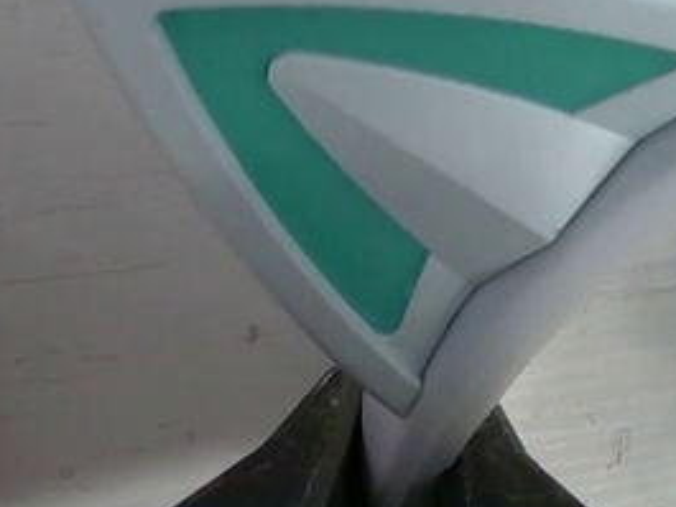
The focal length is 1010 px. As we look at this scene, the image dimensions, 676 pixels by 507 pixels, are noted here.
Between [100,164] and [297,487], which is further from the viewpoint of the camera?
[100,164]

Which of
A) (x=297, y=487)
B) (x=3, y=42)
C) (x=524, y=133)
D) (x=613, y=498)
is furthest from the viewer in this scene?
(x=613, y=498)

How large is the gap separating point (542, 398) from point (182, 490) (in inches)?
2.36

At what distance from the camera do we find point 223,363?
150mm

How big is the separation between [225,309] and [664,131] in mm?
86

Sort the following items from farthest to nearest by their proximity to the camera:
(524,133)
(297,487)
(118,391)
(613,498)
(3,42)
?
(613,498) > (118,391) > (3,42) > (297,487) > (524,133)

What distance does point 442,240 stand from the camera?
3.23 inches

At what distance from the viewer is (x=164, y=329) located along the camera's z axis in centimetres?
14.6

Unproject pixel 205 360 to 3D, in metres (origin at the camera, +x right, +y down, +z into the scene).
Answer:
(-0.019, 0.016, 0.149)

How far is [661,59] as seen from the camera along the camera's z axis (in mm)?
69

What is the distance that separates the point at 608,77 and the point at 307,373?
9.2 centimetres

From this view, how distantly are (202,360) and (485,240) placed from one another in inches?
3.04

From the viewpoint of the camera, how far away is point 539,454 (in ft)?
0.557

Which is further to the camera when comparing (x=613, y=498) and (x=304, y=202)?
(x=613, y=498)

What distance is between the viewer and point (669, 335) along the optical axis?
0.543ft

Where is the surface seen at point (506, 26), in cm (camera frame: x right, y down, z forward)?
(1.2, -1.5, 6.8)

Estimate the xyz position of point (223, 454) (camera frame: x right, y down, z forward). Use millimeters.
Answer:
(-17, 31, 157)

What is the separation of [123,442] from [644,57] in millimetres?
107

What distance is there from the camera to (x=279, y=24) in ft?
0.228

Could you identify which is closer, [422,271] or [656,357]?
[422,271]

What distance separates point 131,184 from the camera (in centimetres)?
13.7

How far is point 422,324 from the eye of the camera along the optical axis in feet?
0.293
